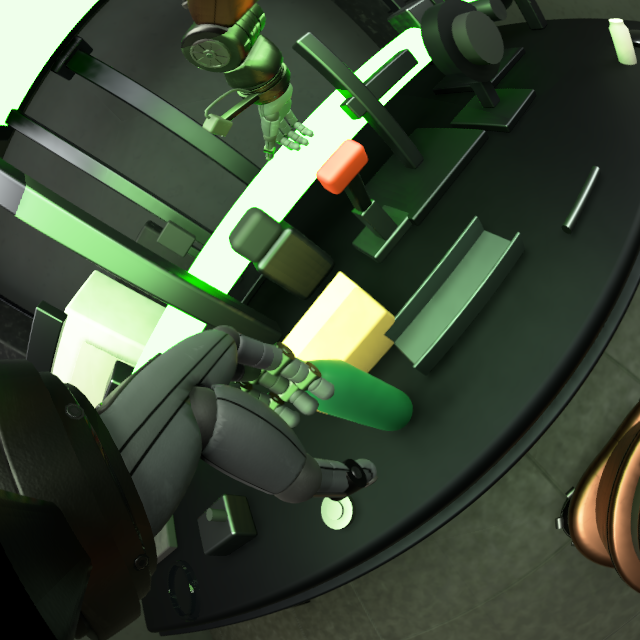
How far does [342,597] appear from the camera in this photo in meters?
0.887

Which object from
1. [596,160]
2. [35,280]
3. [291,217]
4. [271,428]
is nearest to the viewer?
[271,428]

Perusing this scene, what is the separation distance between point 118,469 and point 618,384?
1.175 meters

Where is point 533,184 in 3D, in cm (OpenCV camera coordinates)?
(32.8, -20.8, 33.5)

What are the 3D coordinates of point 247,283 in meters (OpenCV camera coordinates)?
(-0.218, -0.110, 0.860)

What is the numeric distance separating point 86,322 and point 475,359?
3.364 feet

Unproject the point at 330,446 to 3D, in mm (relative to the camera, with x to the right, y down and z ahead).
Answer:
(16, 189, 412)

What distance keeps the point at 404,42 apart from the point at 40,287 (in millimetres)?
2584

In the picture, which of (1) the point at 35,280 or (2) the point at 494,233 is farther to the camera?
(1) the point at 35,280

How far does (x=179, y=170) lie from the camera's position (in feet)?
5.301

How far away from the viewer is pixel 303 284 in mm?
592

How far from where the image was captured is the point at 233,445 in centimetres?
7.1

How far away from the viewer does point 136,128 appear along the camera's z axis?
134.5 centimetres

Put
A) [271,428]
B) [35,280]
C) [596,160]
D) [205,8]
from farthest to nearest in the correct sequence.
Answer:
1. [35,280]
2. [596,160]
3. [205,8]
4. [271,428]

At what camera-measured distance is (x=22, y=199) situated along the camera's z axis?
278 millimetres

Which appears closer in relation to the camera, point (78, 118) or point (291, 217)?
point (291, 217)

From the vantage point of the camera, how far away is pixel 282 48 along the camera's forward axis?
4.562ft

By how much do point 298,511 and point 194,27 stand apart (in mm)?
611

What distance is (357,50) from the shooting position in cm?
153.9

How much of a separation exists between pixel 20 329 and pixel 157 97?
165.0 centimetres

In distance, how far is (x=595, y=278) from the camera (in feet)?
0.758

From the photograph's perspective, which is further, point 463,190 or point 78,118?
point 78,118

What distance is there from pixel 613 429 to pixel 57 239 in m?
1.476
